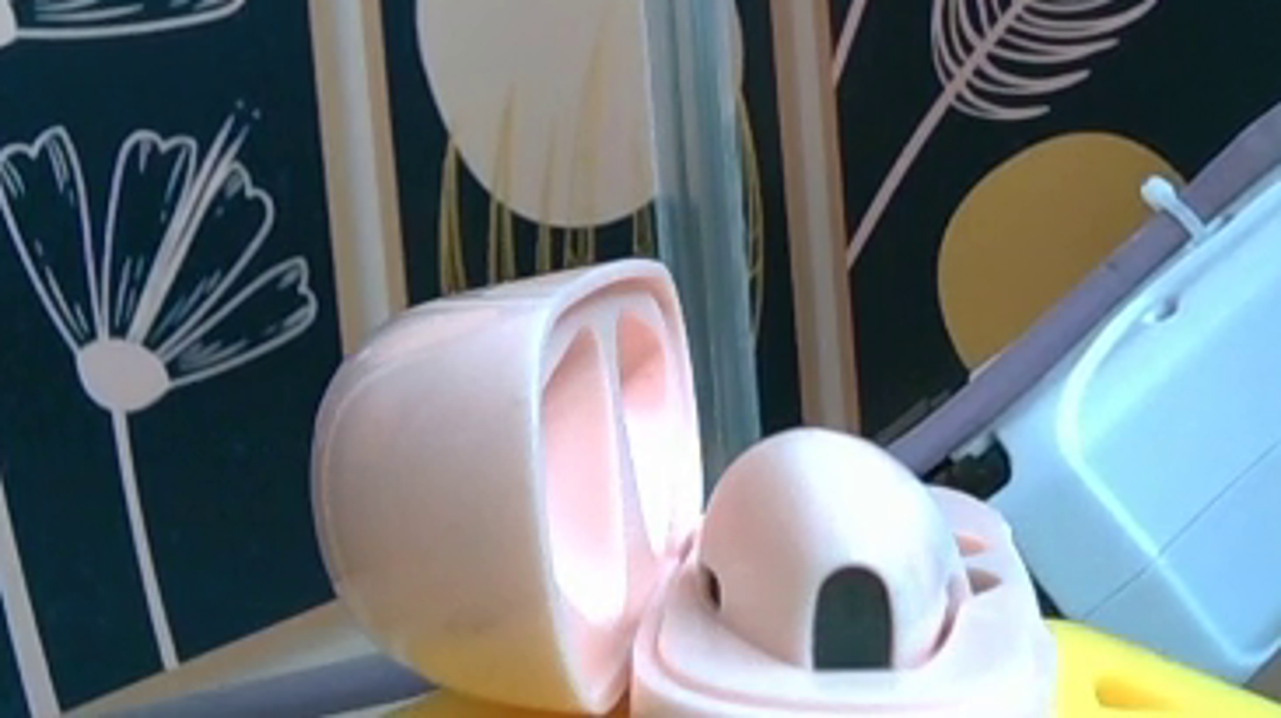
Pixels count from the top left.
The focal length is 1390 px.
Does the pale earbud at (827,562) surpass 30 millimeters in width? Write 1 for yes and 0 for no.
0
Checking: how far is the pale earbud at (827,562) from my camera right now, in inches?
about 2.5 inches
